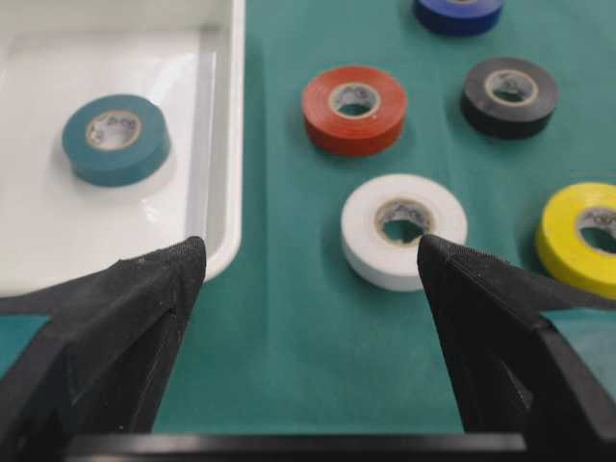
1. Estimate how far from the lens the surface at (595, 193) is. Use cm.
Around 38.1 centimeters
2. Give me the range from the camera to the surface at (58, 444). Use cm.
Around 9.0 centimeters
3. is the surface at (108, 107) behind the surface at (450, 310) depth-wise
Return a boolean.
True
